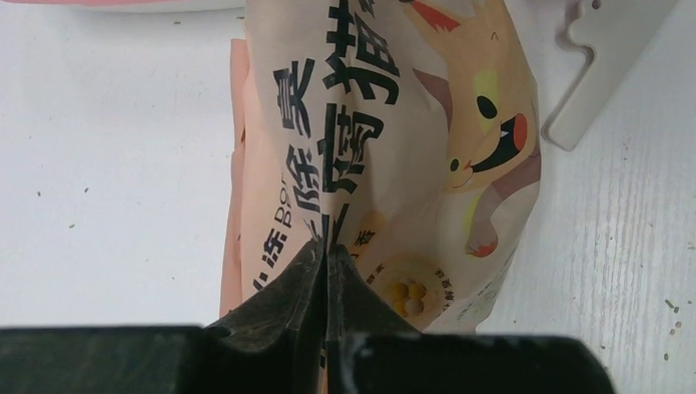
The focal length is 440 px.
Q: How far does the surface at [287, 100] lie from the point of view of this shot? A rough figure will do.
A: It's 13 centimetres away.
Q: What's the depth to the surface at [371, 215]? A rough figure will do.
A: It's 14 centimetres away.
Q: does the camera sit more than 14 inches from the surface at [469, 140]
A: no
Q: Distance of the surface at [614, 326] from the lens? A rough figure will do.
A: 26 centimetres.
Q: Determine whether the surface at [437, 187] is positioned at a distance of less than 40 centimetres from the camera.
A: yes
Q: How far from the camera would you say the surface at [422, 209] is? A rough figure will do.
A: Its depth is about 16 centimetres.
